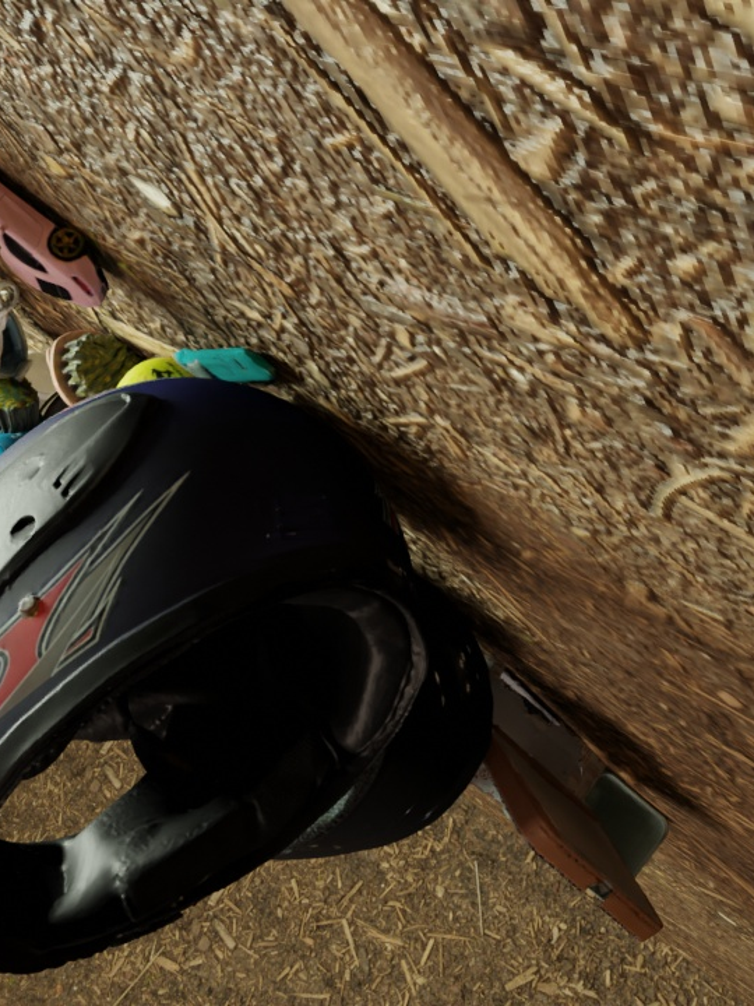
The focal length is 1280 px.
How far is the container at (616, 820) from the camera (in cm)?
113.9
